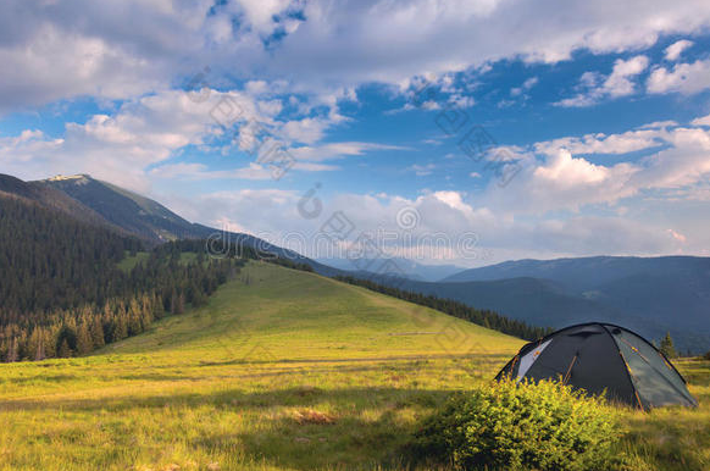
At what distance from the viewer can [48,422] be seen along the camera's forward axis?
1087 centimetres

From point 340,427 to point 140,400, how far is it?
10023 mm

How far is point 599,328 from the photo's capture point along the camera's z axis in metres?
13.5

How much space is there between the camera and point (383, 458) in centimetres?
764

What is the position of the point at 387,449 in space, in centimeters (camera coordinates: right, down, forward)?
(76, 515, 816)

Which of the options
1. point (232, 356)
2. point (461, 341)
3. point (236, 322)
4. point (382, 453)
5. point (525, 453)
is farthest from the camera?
point (236, 322)

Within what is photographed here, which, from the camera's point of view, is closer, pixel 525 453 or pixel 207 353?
pixel 525 453

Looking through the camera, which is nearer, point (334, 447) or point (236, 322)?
point (334, 447)

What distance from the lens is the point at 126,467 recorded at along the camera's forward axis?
22.0 feet

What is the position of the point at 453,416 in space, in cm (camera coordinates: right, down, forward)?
(202, 377, 708)

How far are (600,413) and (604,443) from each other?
0.65 metres

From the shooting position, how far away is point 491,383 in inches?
325

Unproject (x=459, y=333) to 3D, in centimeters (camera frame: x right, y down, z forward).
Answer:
(2091, 2014, 6904)

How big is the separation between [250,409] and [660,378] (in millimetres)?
14641

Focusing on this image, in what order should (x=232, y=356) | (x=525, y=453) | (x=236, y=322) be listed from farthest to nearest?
(x=236, y=322) > (x=232, y=356) > (x=525, y=453)

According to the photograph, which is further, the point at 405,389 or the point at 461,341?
the point at 461,341

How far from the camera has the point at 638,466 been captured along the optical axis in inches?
249

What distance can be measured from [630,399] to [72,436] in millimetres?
17165

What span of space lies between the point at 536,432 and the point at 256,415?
8.31 m

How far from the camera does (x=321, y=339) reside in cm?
5756

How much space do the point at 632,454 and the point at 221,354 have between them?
43748mm

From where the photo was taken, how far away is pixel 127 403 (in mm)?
13966

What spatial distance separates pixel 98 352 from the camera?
78.2 metres
